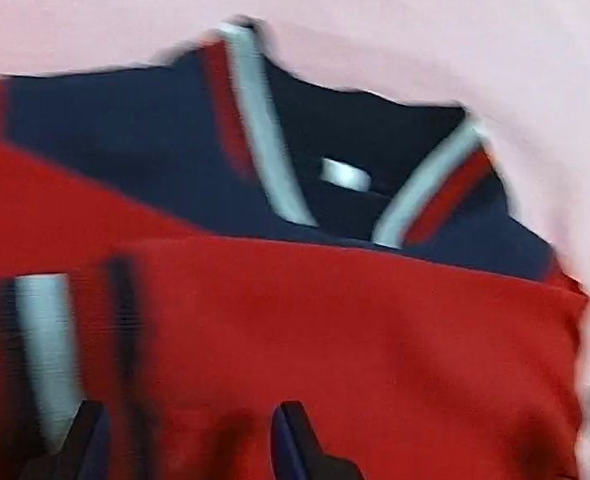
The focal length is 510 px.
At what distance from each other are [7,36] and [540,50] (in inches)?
14.04

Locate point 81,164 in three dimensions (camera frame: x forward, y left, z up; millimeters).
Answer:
(153, 68, 26)

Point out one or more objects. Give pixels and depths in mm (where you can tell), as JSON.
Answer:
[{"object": "striped collar", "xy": [254, 118]}, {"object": "white-striped cuff", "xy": [44, 341], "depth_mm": 131}]

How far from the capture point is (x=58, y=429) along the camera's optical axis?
0.12 m

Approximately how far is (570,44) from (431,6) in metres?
0.20

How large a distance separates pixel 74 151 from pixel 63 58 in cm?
4.1

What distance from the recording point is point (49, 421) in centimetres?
12.5

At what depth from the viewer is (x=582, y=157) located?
0.33m

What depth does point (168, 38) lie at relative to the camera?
0.19 meters

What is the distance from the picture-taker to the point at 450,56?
0.899ft

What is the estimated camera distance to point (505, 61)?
30.7 cm

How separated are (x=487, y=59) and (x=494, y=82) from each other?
16 millimetres

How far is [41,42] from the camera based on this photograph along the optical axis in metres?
0.16

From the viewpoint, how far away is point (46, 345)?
0.13m

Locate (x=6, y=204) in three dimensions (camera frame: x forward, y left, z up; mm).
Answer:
(139, 89, 13)
